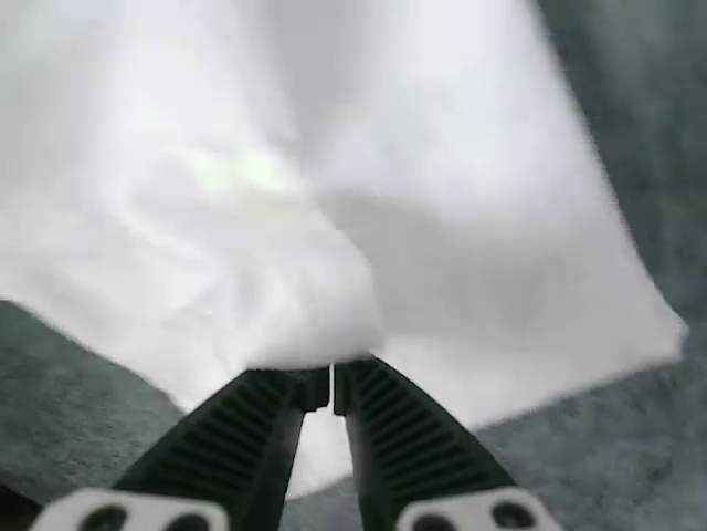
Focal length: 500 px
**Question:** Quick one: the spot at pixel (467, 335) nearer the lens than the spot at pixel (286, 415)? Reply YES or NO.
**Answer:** NO.

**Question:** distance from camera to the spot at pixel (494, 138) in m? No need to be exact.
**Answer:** Roughly 0.13 meters.

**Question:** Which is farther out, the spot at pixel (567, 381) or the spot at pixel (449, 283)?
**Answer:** The spot at pixel (567, 381).

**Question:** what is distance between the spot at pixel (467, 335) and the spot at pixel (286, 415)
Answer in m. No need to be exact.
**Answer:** Roughly 0.07 meters.

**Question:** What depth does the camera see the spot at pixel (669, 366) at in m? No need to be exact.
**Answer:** Roughly 0.16 meters.

